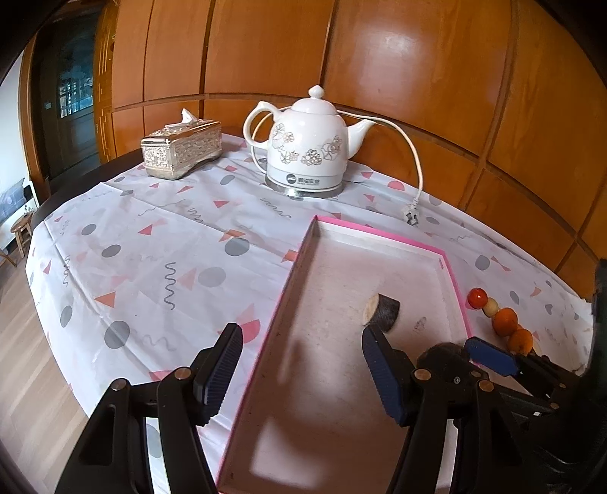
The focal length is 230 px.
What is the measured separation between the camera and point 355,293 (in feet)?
0.788

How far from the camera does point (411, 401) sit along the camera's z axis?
63 millimetres

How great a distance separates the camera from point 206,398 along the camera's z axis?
6.7cm

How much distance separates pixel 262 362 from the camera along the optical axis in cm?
16.9

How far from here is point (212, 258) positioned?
257 millimetres

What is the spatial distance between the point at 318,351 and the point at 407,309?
113mm

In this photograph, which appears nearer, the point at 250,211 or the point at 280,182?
the point at 250,211

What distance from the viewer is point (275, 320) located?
18.8 cm

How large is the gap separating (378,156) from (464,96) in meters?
0.252

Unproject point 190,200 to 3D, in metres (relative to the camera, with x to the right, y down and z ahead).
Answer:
(-0.186, -0.109, 0.351)

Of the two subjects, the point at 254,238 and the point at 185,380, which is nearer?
the point at 185,380

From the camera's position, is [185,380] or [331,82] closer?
[185,380]

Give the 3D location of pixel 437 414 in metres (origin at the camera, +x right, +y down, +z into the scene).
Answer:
(0.043, 0.046, 0.052)

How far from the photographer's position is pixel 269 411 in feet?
0.469

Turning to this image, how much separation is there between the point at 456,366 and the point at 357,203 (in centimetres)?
32.5

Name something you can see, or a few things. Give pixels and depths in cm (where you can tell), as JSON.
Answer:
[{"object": "red tomato", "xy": [477, 298], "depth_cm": 24.4}, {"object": "silver tissue box", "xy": [182, 150], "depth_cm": 39.3}, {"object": "pink-rimmed shallow tray", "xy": [299, 264]}, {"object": "white floral electric kettle", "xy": [307, 144], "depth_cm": 33.4}]

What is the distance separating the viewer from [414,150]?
335 mm

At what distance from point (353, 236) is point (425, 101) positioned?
35.2 centimetres
